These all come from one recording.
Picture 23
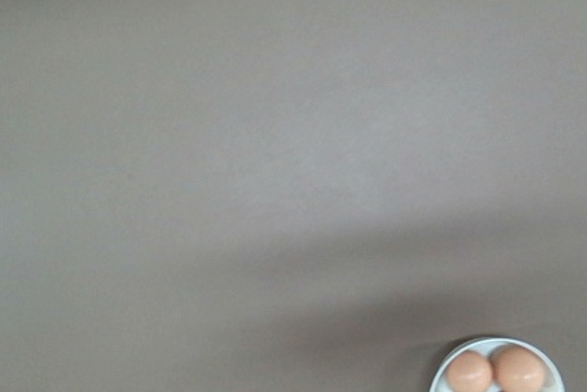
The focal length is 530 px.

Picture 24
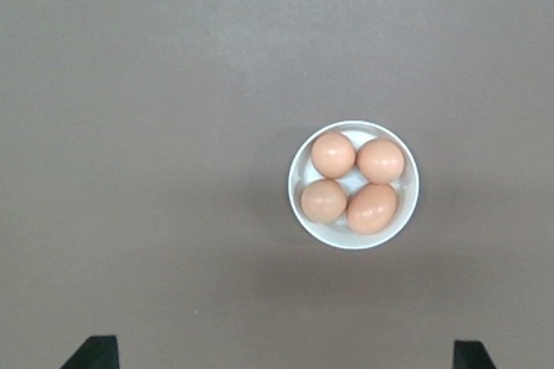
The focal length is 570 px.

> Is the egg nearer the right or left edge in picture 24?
right
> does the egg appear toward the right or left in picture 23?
right
